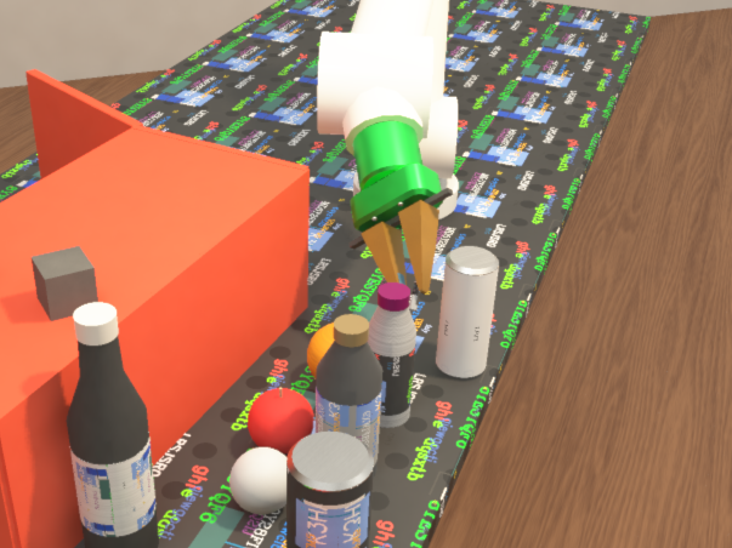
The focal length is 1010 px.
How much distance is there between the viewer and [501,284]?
1.218 metres

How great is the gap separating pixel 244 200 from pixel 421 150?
1.186 feet

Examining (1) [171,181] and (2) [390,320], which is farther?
(1) [171,181]

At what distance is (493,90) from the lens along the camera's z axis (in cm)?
176.9

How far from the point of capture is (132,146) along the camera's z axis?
3.608ft

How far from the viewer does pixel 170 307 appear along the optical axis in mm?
878

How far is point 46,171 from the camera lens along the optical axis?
1.337m

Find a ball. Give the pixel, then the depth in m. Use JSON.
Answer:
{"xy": [260, 480], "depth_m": 0.843}

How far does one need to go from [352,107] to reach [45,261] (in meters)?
0.378

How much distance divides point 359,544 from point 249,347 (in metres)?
0.316

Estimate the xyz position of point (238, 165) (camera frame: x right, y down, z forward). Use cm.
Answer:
(-13.5, -11.5, 106.9)

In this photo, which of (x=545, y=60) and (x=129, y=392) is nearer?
(x=129, y=392)

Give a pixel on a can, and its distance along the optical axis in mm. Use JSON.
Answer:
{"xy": [329, 501], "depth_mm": 742}

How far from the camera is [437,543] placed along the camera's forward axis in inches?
70.84

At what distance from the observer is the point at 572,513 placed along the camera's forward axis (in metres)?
1.878

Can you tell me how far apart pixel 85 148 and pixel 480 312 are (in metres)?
0.549

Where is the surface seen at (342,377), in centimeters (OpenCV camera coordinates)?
(-1.9, 8.7, 84.9)

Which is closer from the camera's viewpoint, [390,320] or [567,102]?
[390,320]

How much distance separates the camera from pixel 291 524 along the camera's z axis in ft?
2.545

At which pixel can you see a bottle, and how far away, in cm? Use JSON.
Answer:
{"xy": [393, 352], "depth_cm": 93.5}
